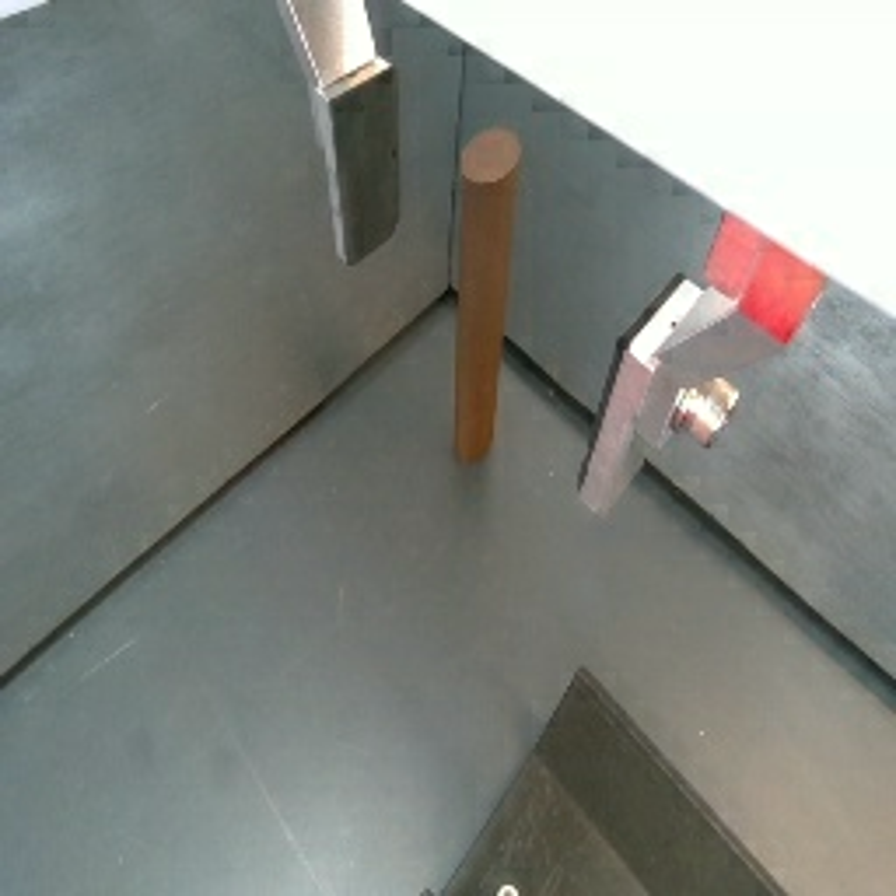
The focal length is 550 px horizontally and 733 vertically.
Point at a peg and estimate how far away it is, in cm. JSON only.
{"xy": [484, 299], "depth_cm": 26.4}
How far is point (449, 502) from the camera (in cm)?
33.6
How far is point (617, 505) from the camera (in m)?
0.334
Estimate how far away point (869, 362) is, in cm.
28.1
